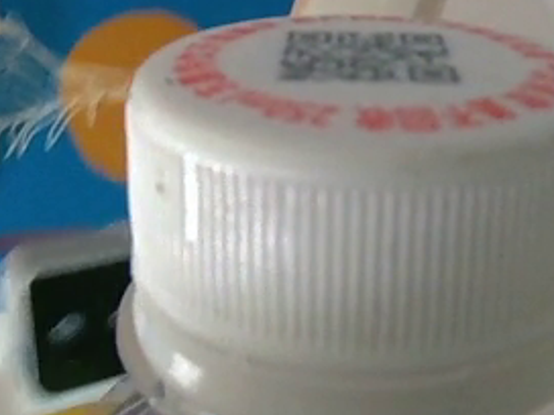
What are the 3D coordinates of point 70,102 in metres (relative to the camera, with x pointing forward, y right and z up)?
(0.726, -0.182, 0.094)

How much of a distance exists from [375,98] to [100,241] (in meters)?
0.19

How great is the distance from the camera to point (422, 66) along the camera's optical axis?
3.37 inches

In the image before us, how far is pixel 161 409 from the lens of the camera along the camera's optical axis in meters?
0.09

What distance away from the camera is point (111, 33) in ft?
2.41

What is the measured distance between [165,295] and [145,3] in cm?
70.1

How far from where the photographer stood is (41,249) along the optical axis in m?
0.25

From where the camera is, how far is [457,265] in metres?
0.07

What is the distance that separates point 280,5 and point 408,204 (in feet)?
2.52

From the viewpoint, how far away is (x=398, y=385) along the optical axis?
0.244ft

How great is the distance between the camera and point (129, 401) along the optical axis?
9.0 cm

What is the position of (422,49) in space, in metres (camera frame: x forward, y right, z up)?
(0.091, 0.017, 0.018)

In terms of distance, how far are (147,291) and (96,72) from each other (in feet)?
2.22

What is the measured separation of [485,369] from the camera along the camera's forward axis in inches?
2.97

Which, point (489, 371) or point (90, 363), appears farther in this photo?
point (90, 363)

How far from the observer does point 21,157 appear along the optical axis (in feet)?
2.34

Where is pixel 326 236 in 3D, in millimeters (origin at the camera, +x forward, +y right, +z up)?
(69, 4, -3)
